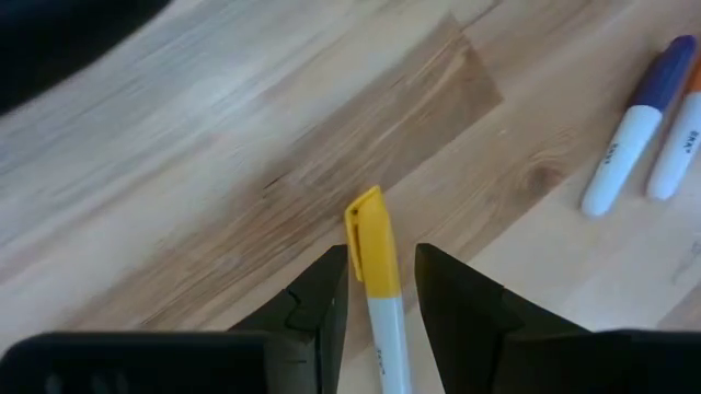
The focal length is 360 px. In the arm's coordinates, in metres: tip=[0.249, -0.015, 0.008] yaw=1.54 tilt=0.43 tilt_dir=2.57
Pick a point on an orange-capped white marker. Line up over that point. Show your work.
Orange-capped white marker: at (680, 148)
Going straight down, the gripper lands at: (373, 256)
Offset right in the picture ≈ 0.140 m
Offset up in the picture ≈ 0.042 m
Picture right, in the arm's axes = (cos(yaw), sin(yaw)) = (cos(1.54), sin(1.54)) = (0.031, 1.000)
Picture up, in the arm's axes = (-sin(yaw), cos(yaw)) = (-1.000, 0.031)
Move = offset right · picture right + offset up · picture up = 0.140 · (0.031, 1.000) + 0.042 · (-1.000, 0.031) = (-0.038, 0.141) m
Target = tip + move = (0.249, -0.015) + (-0.038, 0.141) = (0.211, 0.126) m
Length of the move = √((-0.038)² + 0.141²) = 0.146 m
Lined up before the move (within 0.02 m)? 0.146 ≥ 0.02, so no
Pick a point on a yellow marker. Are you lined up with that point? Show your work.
Yellow marker: at (368, 226)
Going straight down, the gripper lands at: (373, 256)
Offset right in the picture ≈ -0.001 m
Offset up in the picture ≈ 0.011 m
Picture right, in the arm's axes = (cos(yaw), sin(yaw)) = (cos(1.54), sin(1.54)) = (0.031, 1.000)
Picture up, in the arm's axes = (-sin(yaw), cos(yaw)) = (-1.000, 0.031)
Move = offset right · picture right + offset up · picture up = -0.001 · (0.031, 1.000) + 0.011 · (-1.000, 0.031) = (-0.011, -0.001) m
Target = tip + move = (0.249, -0.015) + (-0.011, -0.001) = (0.238, -0.016) m
Length of the move = √((-0.011)² + (-0.001)²) = 0.011 m
Lined up (within 0.02 m)? 0.011 < 0.02, so yes
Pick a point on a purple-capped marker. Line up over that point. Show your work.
Purple-capped marker: at (663, 80)
Going straight down, the gripper lands at: (373, 256)
Offset right in the picture ≈ 0.126 m
Offset up in the picture ≈ 0.070 m
Picture right, in the arm's axes = (cos(yaw), sin(yaw)) = (cos(1.54), sin(1.54)) = (0.031, 1.000)
Picture up, in the arm's axes = (-sin(yaw), cos(yaw)) = (-1.000, 0.031)
Move = offset right · picture right + offset up · picture up = 0.126 · (0.031, 1.000) + 0.070 · (-1.000, 0.031) = (-0.066, 0.128) m
Target = tip + move = (0.249, -0.015) + (-0.066, 0.128) = (0.183, 0.113) m
Length of the move = √((-0.066)² + 0.128²) = 0.144 m
Lined up before the move (within 0.02 m)? 0.144 ≥ 0.02, so no
